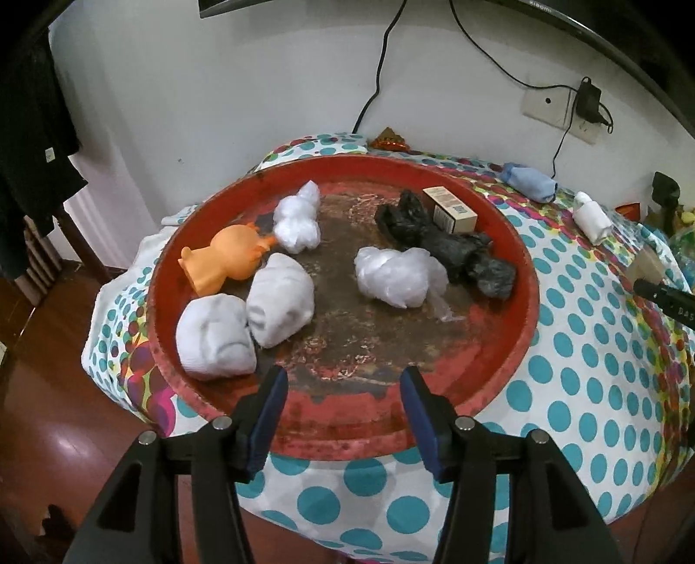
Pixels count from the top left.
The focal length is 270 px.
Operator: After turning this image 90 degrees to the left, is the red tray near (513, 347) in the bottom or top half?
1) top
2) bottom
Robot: 1
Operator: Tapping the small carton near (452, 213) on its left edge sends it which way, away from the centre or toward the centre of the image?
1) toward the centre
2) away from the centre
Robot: 2
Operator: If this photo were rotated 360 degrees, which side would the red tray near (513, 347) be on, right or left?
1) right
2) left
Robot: 1
